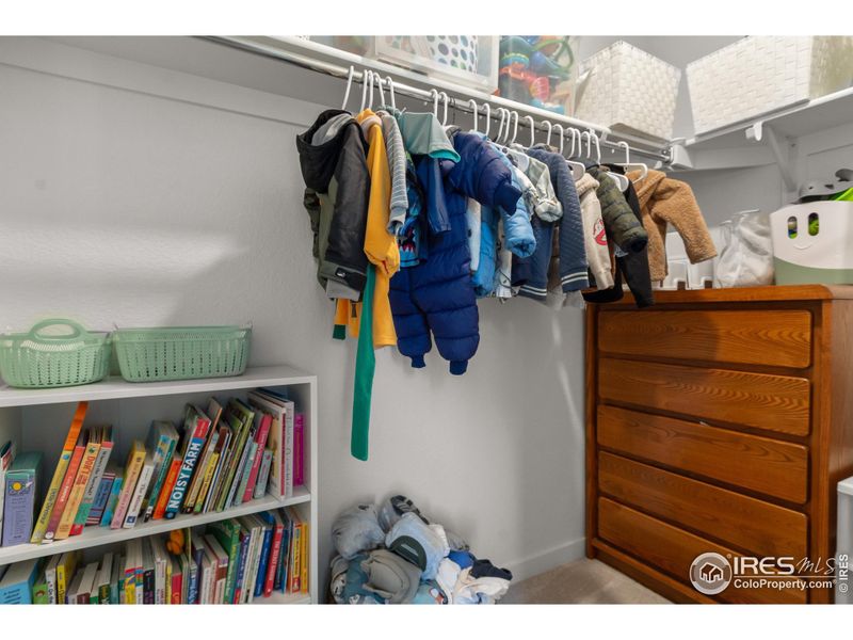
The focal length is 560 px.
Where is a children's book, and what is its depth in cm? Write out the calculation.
Position in the image: (59, 474)
Endpoints: (35, 543), (84, 402)
Size in the image = sqrt((84 - 35)^2 + (543 - 402)^2) = 149 px
True size: about 30.4 cm
Depth = focal length * true size / size in the image = 560 * 30.4 / 149 = 114.3 cm
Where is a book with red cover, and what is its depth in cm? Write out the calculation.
Position in the image: (66, 486)
Endpoints: (47, 541), (84, 431)
Size in the image = sqrt((84 - 47)^2 + (541 - 431)^2) = 116 px
True size: about 23.8 cm
Depth = focal length * true size / size in the image = 560 * 23.8 / 116 = 114.9 cm
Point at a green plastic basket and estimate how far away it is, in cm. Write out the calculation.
Position in the image: (181, 352)
Endpoints: (116, 354), (247, 350)
Size in the image = sqrt((247 - 116)^2 + (354 - 350)^2) = 131 px
True size: about 30.0 cm
Depth = focal length * true size / size in the image = 560 * 30.0 / 131 = 128.2 cm
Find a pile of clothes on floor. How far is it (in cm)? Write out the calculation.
Position in the image: (407, 561)
Endpoints: (335, 544), (508, 585)
Size in the image = sqrt((508 - 335)^2 + (585 - 544)^2) = 178 px
True size: about 49.8 cm
Depth = focal length * true size / size in the image = 560 * 49.8 / 178 = 156.7 cm
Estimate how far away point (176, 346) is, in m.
1.271
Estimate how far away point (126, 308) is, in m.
1.391
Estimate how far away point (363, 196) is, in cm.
116.4
